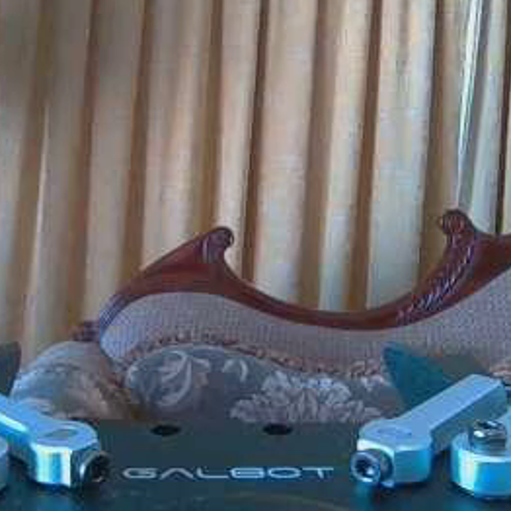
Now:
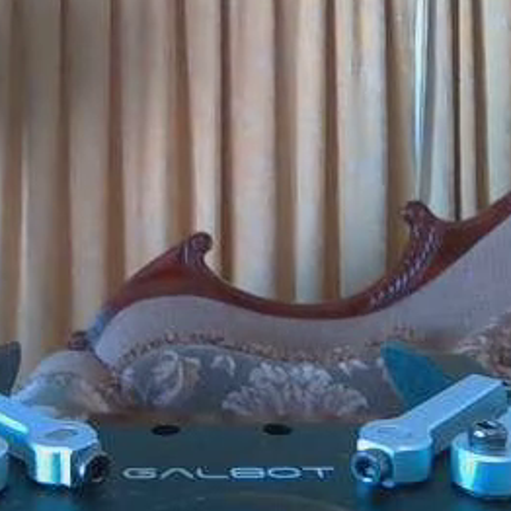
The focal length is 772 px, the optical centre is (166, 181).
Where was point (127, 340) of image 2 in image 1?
[135, 335]
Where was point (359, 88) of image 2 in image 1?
[402, 88]
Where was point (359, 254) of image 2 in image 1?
[390, 264]
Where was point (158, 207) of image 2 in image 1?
[181, 199]
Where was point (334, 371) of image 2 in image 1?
[354, 386]
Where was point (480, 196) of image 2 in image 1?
out of view
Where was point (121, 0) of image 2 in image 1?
out of view
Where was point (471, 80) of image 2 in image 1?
out of view
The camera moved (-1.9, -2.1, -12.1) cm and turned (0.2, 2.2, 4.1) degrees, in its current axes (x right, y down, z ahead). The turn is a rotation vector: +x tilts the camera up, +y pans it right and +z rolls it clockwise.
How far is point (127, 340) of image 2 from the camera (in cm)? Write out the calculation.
In image 1: (135, 335)
Lens distortion: small
With the camera's turn undone = (135, 335) rotated by (-0.2, -2.2, -4.1) degrees = (116, 341)
Shift in x = 116 − 127 = -11 px
Pixels from centre = 116 − 166 = -50 px
Depth = (focal length × move right − pixels from centre × move ahead) / shift = (772 × (-1.9) − (-50) × (-12.1)) / (-11) = (-1466.8 − 605) / (-11) = -2071.8 / (-11) = 188.3 cm
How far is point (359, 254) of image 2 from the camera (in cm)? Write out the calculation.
In image 1: (390, 264)
Lens distortion: small
With the camera's turn undone = (390, 264) rotated by (-0.2, -2.2, -4.1) degrees = (364, 251)
Shift in x = 364 − 359 = 5 px, too small to triangulate
Estimated depth ≈ 253.0 cm
